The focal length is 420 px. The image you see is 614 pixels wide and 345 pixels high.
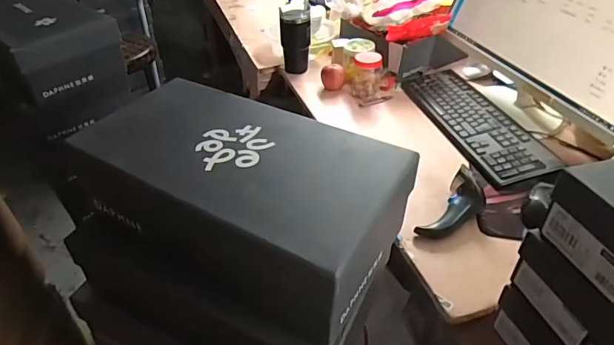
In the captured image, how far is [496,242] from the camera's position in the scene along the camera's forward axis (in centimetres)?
74.4

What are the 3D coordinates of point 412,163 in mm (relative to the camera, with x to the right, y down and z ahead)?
(94, -8, 383)

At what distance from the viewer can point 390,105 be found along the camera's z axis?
1.10m

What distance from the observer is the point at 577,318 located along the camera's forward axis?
1.563 ft

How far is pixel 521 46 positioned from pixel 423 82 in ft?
0.85

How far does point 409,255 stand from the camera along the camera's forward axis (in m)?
0.72

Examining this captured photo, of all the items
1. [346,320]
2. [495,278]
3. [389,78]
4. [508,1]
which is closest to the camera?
[346,320]

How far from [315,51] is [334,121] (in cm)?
40.7

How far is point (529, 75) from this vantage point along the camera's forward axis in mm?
925

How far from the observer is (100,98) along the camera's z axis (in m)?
0.71

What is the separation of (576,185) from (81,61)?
70.6 cm

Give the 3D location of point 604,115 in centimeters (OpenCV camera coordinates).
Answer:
(53.6, -10.5, 79.0)

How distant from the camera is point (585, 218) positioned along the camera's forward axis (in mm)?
446

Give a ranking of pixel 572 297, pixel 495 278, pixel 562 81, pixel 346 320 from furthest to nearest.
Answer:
pixel 562 81 > pixel 495 278 > pixel 572 297 > pixel 346 320

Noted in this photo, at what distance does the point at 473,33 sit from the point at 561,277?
2.403ft

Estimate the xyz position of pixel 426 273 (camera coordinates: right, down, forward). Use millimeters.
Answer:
(191, 162, 696)

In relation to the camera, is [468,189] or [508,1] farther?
[508,1]

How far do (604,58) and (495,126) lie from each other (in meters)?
0.23

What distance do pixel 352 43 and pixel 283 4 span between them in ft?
2.40

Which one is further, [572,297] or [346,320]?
[572,297]

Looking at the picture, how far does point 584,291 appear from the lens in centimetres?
46.3

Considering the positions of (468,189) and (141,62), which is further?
(141,62)

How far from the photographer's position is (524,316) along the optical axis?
1.839 feet
